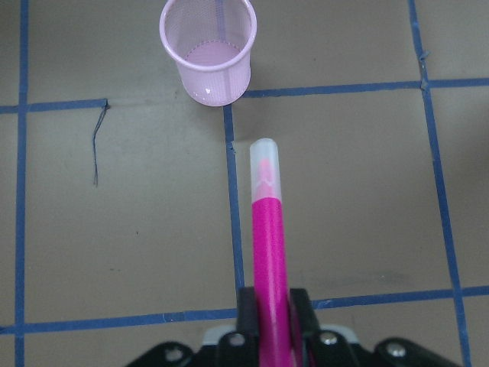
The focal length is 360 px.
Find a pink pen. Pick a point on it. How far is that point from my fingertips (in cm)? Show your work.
Where the fingertips would meet: pixel (272, 311), depth: about 16.0 cm
Pink pen: pixel (269, 244), depth: about 16.1 cm
Ahead = object depth - fingertip depth = 16.1 - 16.0 = 0.1 cm
Right of the fingertips: about -0.1 cm
Down from the fingertips: about -3.0 cm
Total distance = sqrt(ahead^2 + right^2 + down^2) = sqrt(0.1^2 + (-0.1)^2 + (-3.0)^2) = 3.0 cm
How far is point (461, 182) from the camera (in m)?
0.41
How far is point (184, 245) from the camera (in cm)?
39.5
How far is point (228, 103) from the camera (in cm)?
41.7
